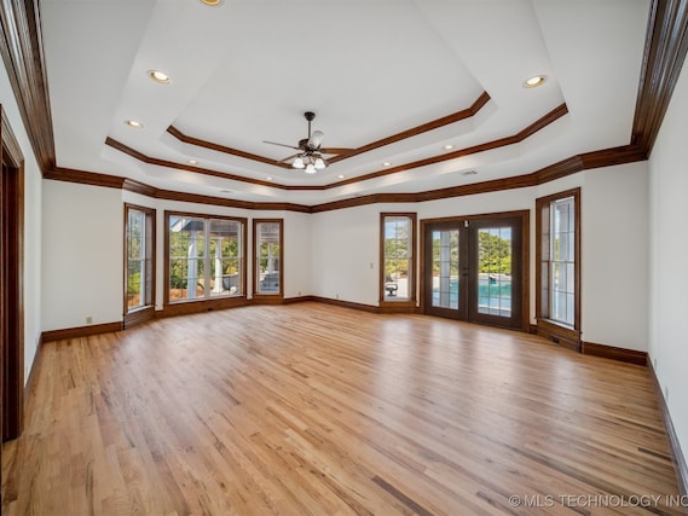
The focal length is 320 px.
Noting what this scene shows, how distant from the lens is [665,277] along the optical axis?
8.80 ft

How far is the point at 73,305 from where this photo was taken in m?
4.90

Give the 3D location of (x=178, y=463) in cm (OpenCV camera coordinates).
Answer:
(-108, 134, 207)

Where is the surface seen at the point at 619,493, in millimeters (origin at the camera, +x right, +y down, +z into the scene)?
(1585, 1355, 1830)

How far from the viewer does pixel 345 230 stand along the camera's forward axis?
7882 mm

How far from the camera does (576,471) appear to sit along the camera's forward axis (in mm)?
1996

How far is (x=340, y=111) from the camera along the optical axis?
4053 mm

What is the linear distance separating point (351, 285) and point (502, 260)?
3380 millimetres

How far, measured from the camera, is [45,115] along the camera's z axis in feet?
9.60

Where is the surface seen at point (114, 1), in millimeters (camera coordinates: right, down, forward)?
(-1250, -1395, 1720)

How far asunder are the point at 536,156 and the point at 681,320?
282 cm

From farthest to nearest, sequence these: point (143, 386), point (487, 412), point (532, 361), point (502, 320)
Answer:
point (502, 320), point (532, 361), point (143, 386), point (487, 412)

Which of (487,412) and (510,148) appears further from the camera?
(510,148)

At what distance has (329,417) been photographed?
104 inches

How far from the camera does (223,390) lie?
10.3 ft

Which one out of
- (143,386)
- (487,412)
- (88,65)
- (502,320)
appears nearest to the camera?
(88,65)

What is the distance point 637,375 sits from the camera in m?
3.55

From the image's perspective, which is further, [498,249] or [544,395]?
[498,249]

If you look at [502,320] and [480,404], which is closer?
[480,404]

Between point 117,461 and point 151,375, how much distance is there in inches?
61.4

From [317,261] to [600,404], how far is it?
21.8 feet

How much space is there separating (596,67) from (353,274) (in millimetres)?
5852

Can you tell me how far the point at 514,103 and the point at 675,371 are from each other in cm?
268
